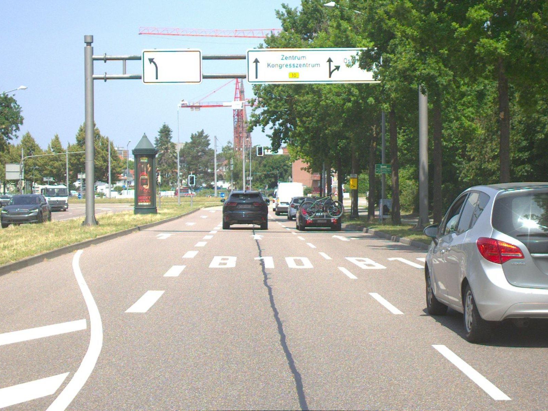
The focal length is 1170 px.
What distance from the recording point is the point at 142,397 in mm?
8636

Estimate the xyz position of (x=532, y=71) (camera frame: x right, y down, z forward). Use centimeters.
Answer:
(601, -309, 2721)

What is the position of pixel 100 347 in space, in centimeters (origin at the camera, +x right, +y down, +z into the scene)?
(-168, 136, 1138)

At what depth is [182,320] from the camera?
13.7m

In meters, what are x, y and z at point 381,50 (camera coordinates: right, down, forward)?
(3.51, -5.05, 38.47)

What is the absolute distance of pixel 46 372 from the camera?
978cm

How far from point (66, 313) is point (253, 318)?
91.1 inches

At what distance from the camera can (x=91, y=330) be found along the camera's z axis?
12750 millimetres

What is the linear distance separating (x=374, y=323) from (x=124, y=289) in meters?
5.55

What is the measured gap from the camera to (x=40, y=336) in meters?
12.1

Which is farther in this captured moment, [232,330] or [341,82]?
[341,82]

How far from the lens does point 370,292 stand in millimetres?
17810

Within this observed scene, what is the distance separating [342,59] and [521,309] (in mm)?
33385

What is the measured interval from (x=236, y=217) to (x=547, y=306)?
125ft

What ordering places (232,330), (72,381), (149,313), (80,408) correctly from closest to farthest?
1. (80,408)
2. (72,381)
3. (232,330)
4. (149,313)

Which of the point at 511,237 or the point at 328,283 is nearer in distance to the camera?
the point at 511,237

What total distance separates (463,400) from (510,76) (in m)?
21.1

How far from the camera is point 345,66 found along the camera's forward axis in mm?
43271

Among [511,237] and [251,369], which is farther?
[511,237]

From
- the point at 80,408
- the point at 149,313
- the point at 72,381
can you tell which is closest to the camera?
the point at 80,408

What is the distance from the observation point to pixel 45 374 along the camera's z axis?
9697 millimetres

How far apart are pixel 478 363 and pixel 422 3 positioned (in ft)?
62.4

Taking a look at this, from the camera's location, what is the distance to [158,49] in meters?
43.4
